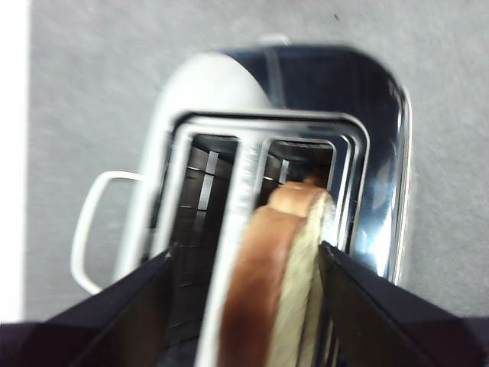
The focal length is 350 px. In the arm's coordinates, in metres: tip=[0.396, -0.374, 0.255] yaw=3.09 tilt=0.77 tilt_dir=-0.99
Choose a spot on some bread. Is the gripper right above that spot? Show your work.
Bread: pixel (260, 306)
Going straight down, the gripper lands at: (253, 267)
Gap right in the image ≈ 0.004 m
Gap up in the image ≈ -0.013 m
Image right, in the arm's axes = (cos(yaw), sin(yaw)) = (cos(3.09), sin(3.09)) = (-0.999, 0.052)
Image up, in the arm's axes = (-sin(yaw), cos(yaw)) = (-0.052, -0.999)
Move = gap right × image right + gap up × image up = 0.004 × (-0.999, 0.052) + (-0.013) × (-0.052, -0.999) = (-0.003, 0.013) m
New position = tip + move = (0.396, -0.374) + (-0.003, 0.013) = (0.393, -0.361) m
Distance to move = √((-0.003)² + 0.013²) = 0.013 m
Lined up (within 0.02 m)? 0.013 < 0.02, so yes
